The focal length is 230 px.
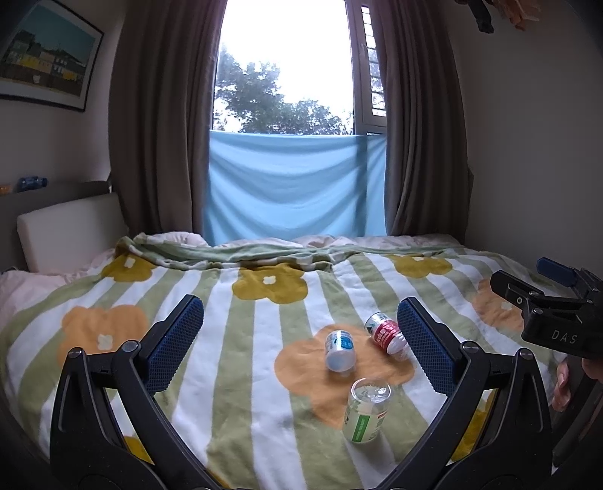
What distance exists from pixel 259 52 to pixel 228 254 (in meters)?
1.201

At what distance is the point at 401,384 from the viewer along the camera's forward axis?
1.117 feet

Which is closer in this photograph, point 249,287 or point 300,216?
point 249,287

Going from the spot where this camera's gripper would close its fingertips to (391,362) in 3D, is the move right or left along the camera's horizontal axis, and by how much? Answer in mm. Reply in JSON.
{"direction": "right", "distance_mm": 185}

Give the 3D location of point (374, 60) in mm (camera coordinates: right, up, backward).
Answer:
(474, 1122, -1160)

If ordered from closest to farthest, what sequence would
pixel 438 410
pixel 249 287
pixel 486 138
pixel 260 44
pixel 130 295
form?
pixel 438 410
pixel 130 295
pixel 249 287
pixel 486 138
pixel 260 44

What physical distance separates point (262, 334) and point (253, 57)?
1432mm

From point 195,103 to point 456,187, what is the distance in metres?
1.558

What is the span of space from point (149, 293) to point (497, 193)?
1639 millimetres

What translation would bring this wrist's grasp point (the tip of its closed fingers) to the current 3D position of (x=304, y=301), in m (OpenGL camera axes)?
(0.009, -0.162, -0.520)

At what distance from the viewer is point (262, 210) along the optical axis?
1285mm

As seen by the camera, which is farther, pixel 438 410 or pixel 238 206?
pixel 238 206

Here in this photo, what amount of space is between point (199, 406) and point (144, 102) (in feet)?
4.171

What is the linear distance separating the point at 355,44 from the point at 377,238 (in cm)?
125.6

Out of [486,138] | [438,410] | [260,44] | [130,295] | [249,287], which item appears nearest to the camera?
[438,410]

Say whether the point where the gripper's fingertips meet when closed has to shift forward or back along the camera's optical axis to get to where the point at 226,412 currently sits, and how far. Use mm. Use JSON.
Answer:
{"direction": "forward", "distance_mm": 160}

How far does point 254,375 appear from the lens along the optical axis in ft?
1.253

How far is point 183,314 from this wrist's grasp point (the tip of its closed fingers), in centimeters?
6.7

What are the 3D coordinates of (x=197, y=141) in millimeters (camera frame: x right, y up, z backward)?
(-507, 443, -992)

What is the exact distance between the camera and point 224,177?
1210mm

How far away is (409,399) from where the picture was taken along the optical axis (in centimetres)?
30.2

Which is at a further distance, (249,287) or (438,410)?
(249,287)

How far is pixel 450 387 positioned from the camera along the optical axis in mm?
56

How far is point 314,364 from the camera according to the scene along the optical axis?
0.422 meters

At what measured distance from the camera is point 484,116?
3.035 ft

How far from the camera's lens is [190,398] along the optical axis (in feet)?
0.991

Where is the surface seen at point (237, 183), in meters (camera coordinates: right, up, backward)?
(-0.349, 0.268, -1.230)
